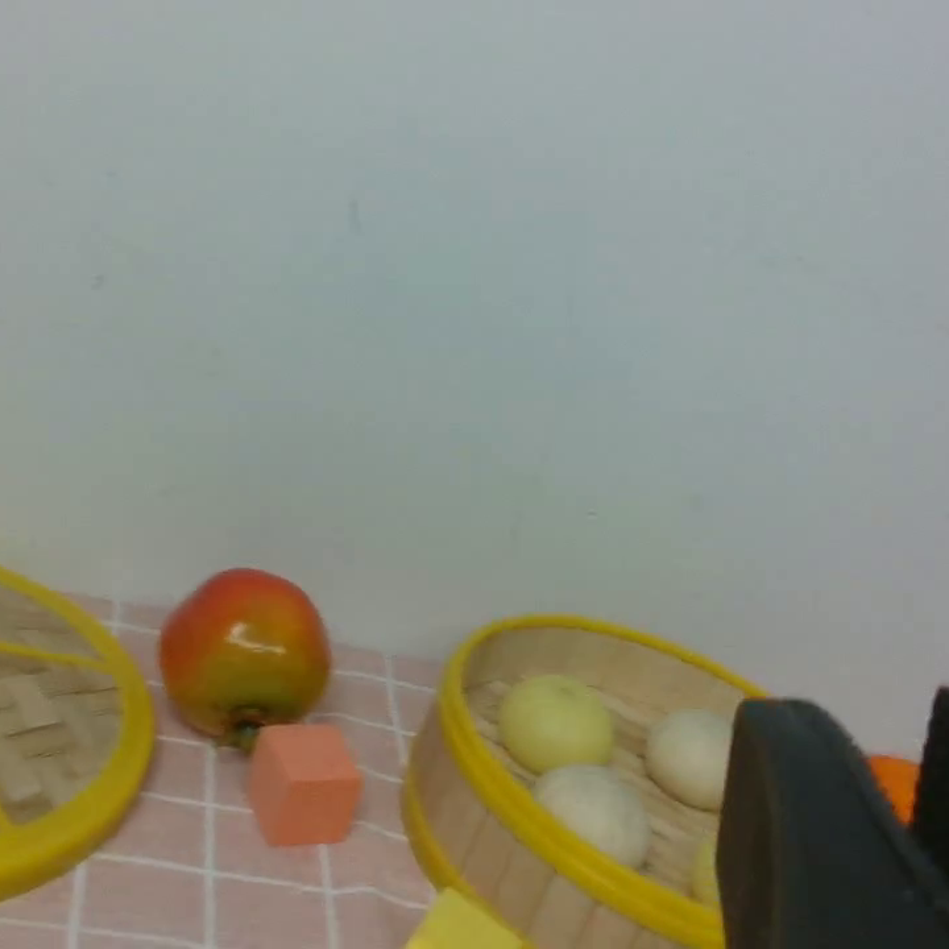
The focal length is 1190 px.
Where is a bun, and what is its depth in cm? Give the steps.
Position in the image: (554, 721)
Edges: (498, 731), (610, 713)
Span in the image = √((610 - 498)² + (731 - 713)²) = 113 px
True span ≈ 5.3 cm
Distance = focal length × true span / span in the image = 1190 × 5.3 / 113 = 55.8 cm
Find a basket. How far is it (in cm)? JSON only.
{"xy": [487, 792], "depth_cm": 47.6}
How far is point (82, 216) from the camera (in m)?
0.526
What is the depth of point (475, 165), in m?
0.547
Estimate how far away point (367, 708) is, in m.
0.602
